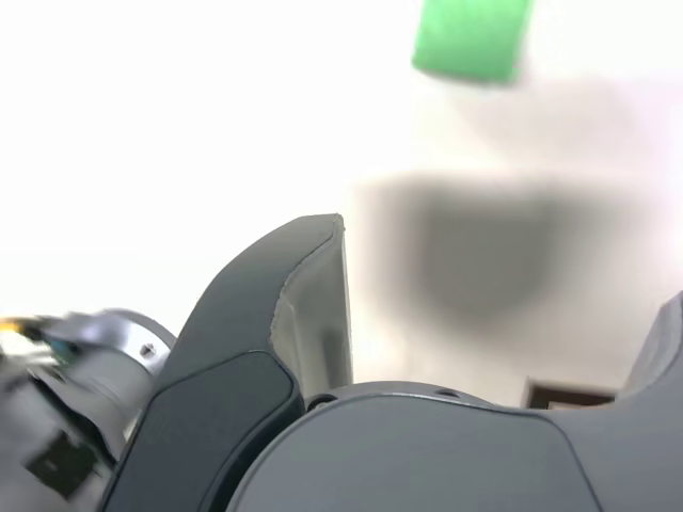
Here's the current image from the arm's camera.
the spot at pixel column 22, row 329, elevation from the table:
1.9 cm
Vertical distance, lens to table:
22.8 cm
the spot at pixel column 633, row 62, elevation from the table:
0.0 cm
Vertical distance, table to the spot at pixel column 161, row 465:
19.6 cm
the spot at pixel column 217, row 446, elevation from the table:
19.2 cm
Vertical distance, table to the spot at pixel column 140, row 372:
2.7 cm
